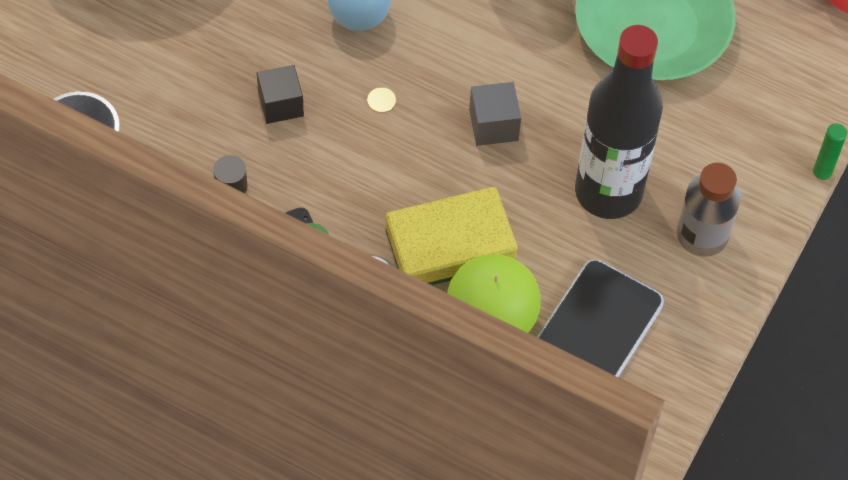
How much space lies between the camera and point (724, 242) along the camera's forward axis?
1870 millimetres

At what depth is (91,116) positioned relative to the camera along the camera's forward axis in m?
1.863

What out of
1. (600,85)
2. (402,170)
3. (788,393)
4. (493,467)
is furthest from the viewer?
(788,393)

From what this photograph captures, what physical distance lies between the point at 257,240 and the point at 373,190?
2.233 feet

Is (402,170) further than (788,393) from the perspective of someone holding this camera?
No

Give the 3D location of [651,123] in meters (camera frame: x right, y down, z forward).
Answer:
(0.184, -0.094, 1.775)

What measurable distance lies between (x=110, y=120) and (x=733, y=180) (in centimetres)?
52.3

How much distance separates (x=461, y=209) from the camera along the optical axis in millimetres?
1862

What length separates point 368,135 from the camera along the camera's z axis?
6.329 ft

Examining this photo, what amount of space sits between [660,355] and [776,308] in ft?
3.266

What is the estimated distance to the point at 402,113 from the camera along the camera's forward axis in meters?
1.941

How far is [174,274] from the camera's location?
4.347ft

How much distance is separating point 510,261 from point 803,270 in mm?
1107

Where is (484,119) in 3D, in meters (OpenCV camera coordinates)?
(0.052, -0.104, 1.896)

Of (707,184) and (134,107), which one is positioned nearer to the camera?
(707,184)

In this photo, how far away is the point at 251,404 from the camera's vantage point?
4.714ft

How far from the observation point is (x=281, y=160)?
6.281 ft

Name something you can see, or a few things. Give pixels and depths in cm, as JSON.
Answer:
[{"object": "coin", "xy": [381, 100], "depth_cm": 194.5}]
